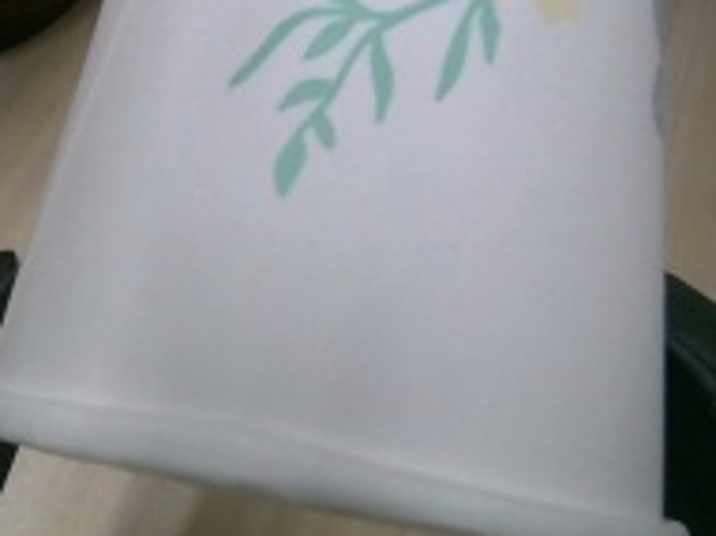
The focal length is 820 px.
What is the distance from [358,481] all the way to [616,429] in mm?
17

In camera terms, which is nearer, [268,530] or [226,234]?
[226,234]

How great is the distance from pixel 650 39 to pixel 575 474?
0.032m

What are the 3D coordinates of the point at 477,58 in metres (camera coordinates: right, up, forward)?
(0.007, 0.013, 0.053)

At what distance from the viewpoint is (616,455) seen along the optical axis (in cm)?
5.4

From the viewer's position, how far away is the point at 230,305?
4.8 centimetres

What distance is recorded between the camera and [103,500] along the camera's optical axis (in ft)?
0.455

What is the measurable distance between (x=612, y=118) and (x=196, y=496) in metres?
0.110

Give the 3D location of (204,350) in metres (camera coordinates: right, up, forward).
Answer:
(-0.009, -0.005, 0.048)

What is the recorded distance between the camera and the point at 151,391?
0.049 metres

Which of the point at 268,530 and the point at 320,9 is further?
the point at 268,530

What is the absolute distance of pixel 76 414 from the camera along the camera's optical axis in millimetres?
50

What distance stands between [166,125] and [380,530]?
0.113 meters

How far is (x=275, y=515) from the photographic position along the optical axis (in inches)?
5.73

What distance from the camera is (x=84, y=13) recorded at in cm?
20.2

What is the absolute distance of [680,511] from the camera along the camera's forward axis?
2.88 inches

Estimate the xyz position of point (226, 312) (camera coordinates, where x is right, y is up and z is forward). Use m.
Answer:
(-0.008, -0.003, 0.048)

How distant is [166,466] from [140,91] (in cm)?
2.5

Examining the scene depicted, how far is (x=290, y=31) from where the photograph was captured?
0.170 feet

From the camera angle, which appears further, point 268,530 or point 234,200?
point 268,530
